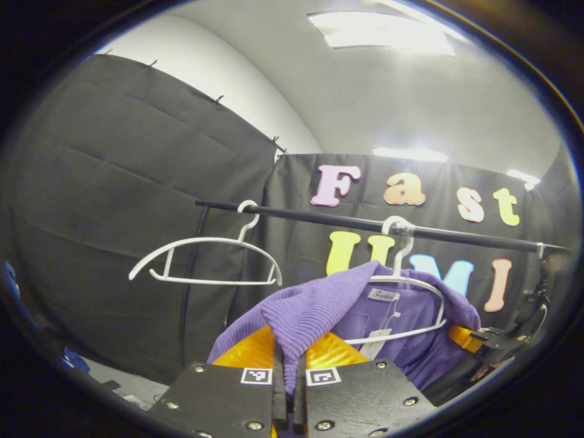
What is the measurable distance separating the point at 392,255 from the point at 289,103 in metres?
2.441

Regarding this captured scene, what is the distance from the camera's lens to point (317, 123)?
2.543 meters

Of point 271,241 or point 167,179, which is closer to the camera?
point 167,179

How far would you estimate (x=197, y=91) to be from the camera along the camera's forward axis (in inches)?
35.03

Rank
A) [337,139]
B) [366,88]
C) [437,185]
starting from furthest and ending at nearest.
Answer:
1. [337,139]
2. [366,88]
3. [437,185]

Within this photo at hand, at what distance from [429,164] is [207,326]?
5.861 ft

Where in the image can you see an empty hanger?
(205, 262)

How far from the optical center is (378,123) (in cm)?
218.7

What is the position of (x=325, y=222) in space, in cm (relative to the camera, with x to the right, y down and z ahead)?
(5.5, 0.7, 31.8)

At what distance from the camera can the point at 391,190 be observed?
3.349 ft

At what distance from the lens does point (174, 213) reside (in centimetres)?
82.9

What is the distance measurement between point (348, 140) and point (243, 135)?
217.2 centimetres

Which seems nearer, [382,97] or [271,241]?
[271,241]

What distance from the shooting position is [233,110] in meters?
1.303

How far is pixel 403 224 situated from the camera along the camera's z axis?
0.247 m

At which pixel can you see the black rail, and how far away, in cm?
(320, 221), 32.2 cm

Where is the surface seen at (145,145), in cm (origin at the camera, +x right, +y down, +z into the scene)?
(-71.2, -41.7, 67.6)

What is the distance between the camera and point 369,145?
2.786 metres

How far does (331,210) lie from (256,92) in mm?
1582
